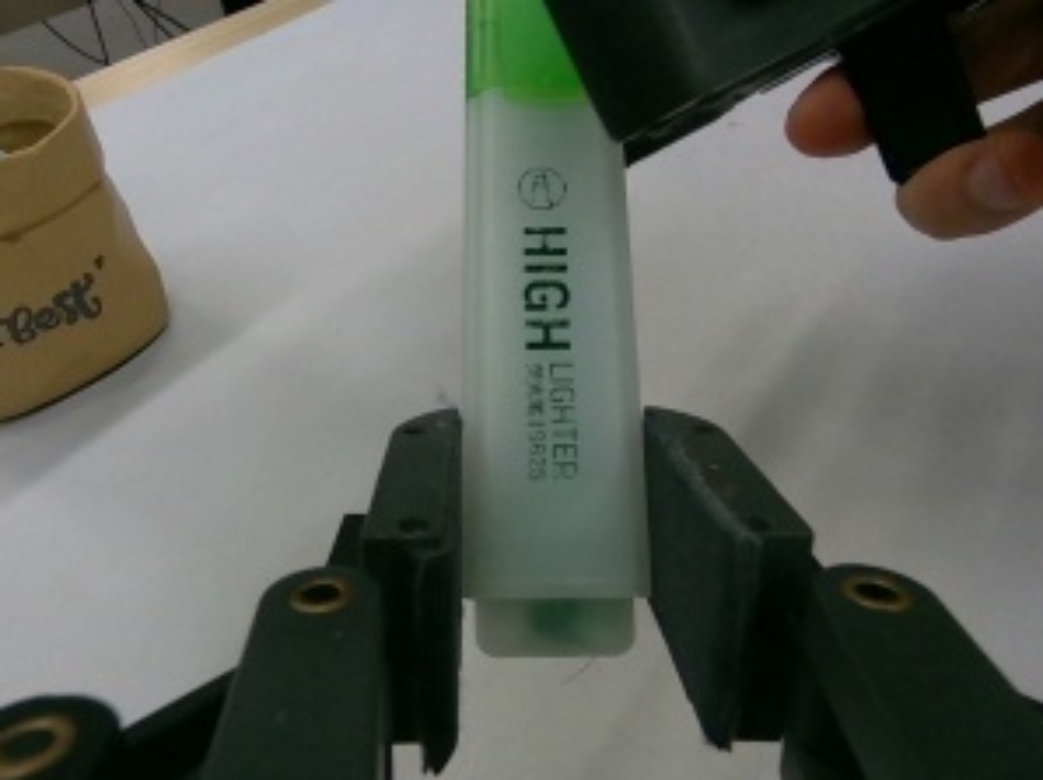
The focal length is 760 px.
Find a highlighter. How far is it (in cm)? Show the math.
Location: (554, 452)
Endpoints: (467, 328), (631, 328)
Apparent span = 631 − 467 = 164 px
Actual span ≈ 2.0 cm
Depth = focal length × actual span / apparent span = 760 × 2.0 / 164 = 9.3 cm
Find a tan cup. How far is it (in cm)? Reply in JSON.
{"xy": [1, 274], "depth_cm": 20.7}
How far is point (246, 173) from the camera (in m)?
0.337
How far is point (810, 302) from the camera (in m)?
0.256
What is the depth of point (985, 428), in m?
0.215
